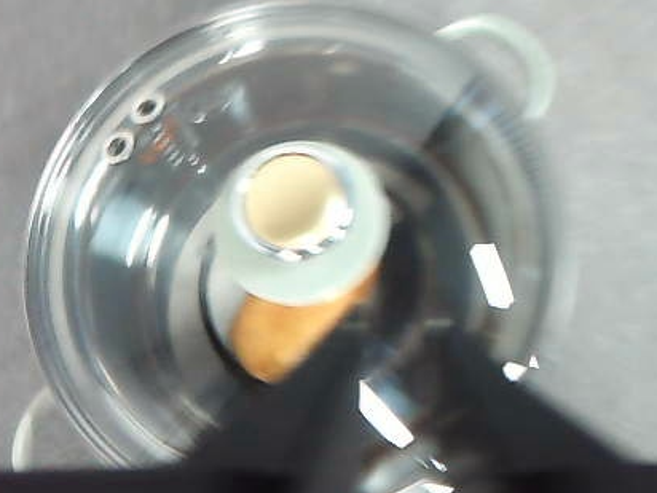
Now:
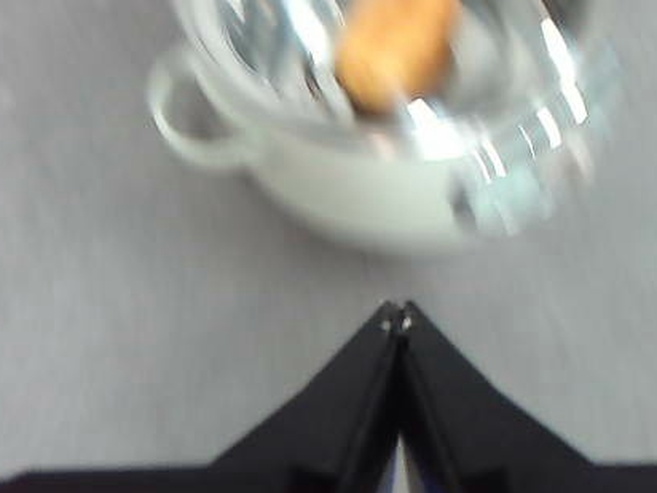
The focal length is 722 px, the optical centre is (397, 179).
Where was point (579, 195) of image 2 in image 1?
hidden
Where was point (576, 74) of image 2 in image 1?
hidden
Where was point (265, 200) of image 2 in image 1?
hidden
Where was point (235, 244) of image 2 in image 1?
out of view
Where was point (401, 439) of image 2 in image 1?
on the gripper
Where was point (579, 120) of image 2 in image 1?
hidden
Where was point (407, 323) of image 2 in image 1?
on the gripper
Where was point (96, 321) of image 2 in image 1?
out of view
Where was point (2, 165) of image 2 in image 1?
out of view
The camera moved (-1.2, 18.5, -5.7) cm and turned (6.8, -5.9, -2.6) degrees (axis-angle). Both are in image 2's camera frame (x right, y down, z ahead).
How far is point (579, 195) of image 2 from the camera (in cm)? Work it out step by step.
In image 1: hidden, so can't triangulate
Depth by eye ~ 47.3 cm
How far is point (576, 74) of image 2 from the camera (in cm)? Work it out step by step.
In image 1: hidden, so can't triangulate
Depth by eye ~ 34.9 cm
